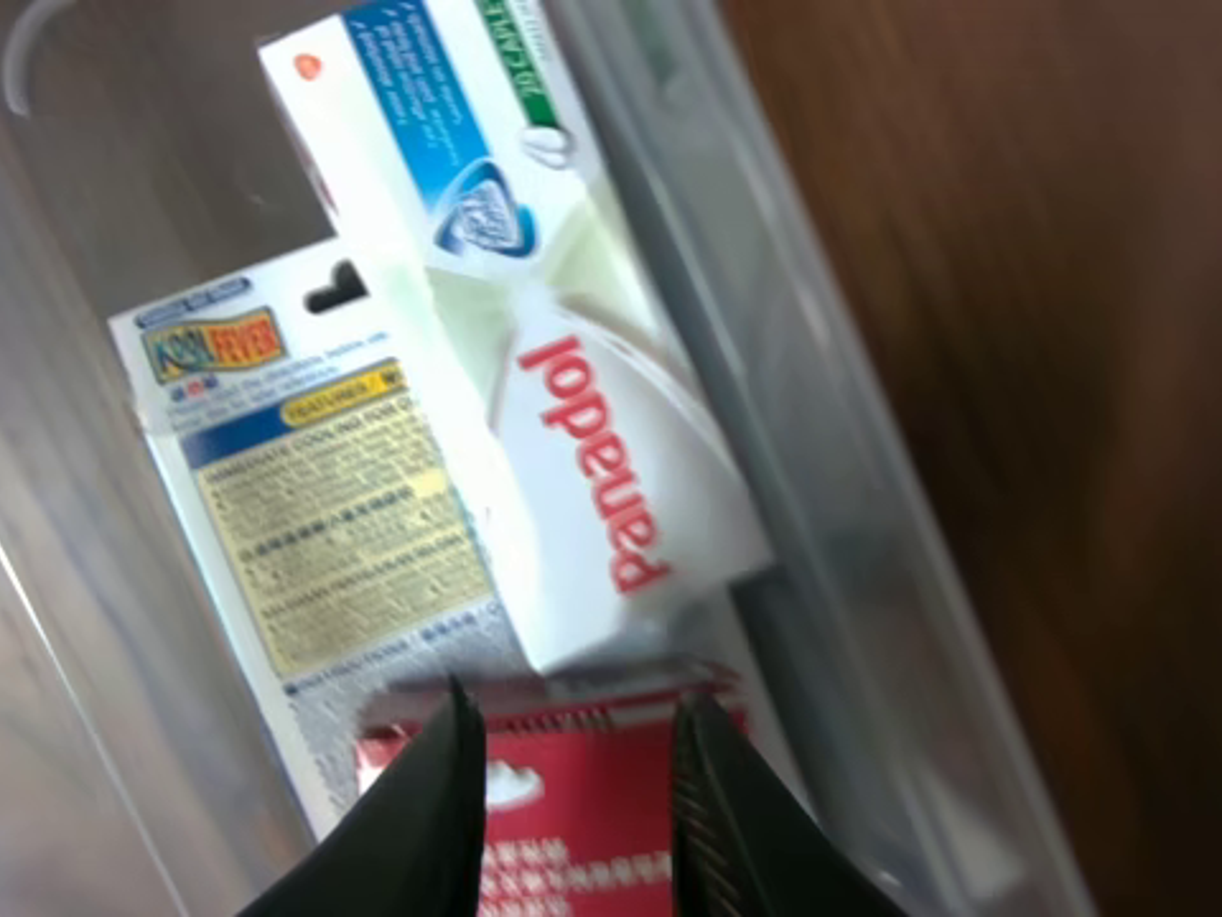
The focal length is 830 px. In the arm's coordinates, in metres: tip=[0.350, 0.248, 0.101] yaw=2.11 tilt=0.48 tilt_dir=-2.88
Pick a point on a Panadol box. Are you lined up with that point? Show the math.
Panadol box: at (563, 434)
Going straight down, the gripper lands at: (538, 664)
Error right in the picture ≈ 0.004 m
Error up in the picture ≈ 0.041 m
Picture right, in the arm's axes = (cos(yaw), sin(yaw)) = (cos(2.11), sin(2.11)) = (-0.513, 0.858)
Picture up, in the arm's axes = (-sin(yaw), cos(yaw)) = (-0.858, -0.513)
Move = error right * picture right + error up * picture up = 0.004 * (-0.513, 0.858) + 0.041 * (-0.858, -0.513) = (-0.037, -0.018) m
Goal = tip + move = (0.350, 0.248) + (-0.037, -0.018) = (0.313, 0.230) m
Distance to move = sqrt((-0.037)^2 + (-0.018)^2) = 0.041 m
Lined up (within 0.02 m)? 0.041 >= 0.02, so no
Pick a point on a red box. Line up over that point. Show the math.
Red box: at (563, 816)
Going straight down, the gripper lands at: (538, 664)
Error right in the picture ≈ 0.003 m
Error up in the picture ≈ -0.024 m
Picture right, in the arm's axes = (cos(yaw), sin(yaw)) = (cos(2.11), sin(2.11)) = (-0.513, 0.858)
Picture up, in the arm's axes = (-sin(yaw), cos(yaw)) = (-0.858, -0.513)
Move = error right * picture right + error up * picture up = 0.003 * (-0.513, 0.858) + (-0.024) * (-0.858, -0.513) = (0.019, 0.015) m
Goal = tip + move = (0.350, 0.248) + (0.019, 0.015) = (0.369, 0.263) m
Distance to move = sqrt(0.019^2 + 0.015^2) = 0.024 m
Lined up to begin with (within 0.02 m)? 0.024 >= 0.02, so no
